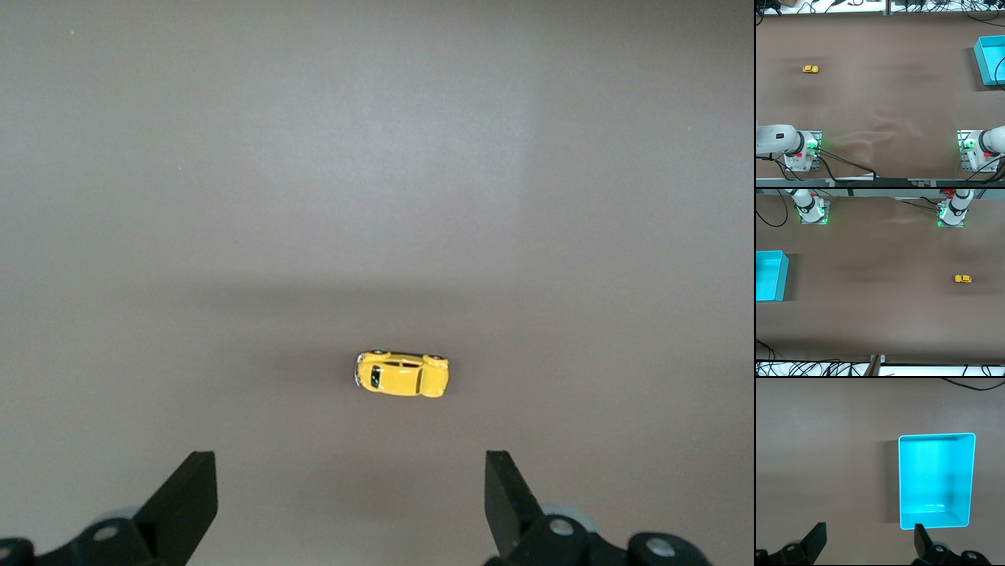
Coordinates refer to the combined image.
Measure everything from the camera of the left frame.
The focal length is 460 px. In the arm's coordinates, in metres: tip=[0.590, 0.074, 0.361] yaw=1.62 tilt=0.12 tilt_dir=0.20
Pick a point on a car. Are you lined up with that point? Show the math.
Car: pixel (401, 374)
Where the gripper would land: (365, 277)
Gap right in the image ≈ 0.037 m
Gap up in the image ≈ -0.104 m
Image right, in the arm's axes = (cos(yaw), sin(yaw)) = (cos(1.62), sin(1.62)) = (-0.049, 0.999)
Image up, in the arm's axes = (-sin(yaw), cos(yaw)) = (-0.999, -0.049)
Move = gap right × image right + gap up × image up = 0.037 × (-0.049, 0.999) + (-0.104) × (-0.999, -0.049) = (0.102, 0.042) m
Goal = tip + move = (0.590, 0.074) + (0.102, 0.042) = (0.692, 0.116) m
Length of the move = √(0.102² + 0.042²) = 0.110 m
Lined up (within 0.02 m)? 0.110 ≥ 0.02, so no
